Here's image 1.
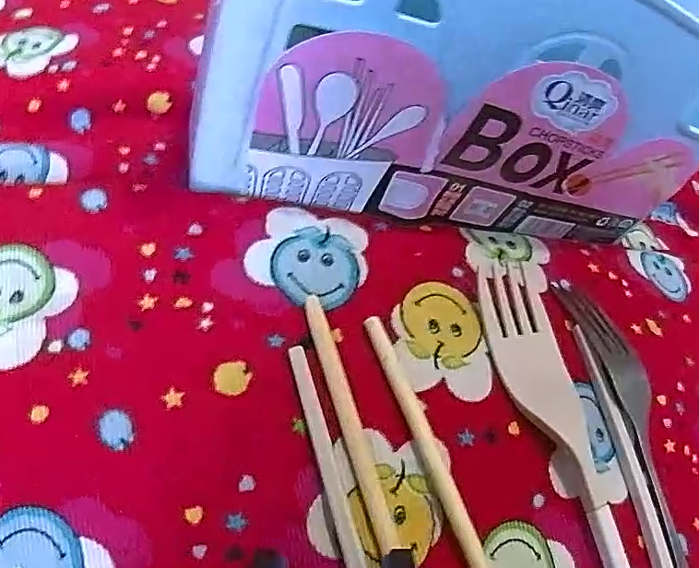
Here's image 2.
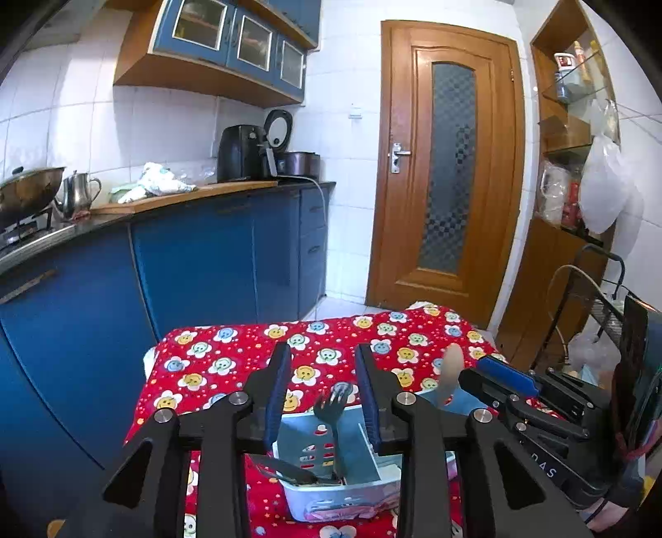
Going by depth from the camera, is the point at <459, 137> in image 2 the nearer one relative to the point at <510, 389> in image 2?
no
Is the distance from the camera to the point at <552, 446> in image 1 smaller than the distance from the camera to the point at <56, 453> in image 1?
no
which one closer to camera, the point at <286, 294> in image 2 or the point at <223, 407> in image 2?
the point at <223, 407> in image 2
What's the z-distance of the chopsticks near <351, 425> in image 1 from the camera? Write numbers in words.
fourteen centimetres
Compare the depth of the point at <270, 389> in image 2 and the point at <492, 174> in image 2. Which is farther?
the point at <492, 174> in image 2
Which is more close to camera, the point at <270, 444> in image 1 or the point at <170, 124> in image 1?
the point at <270, 444> in image 1
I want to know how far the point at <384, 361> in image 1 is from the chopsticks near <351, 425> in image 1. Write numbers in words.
two centimetres
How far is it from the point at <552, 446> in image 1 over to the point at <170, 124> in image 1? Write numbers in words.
seventeen centimetres
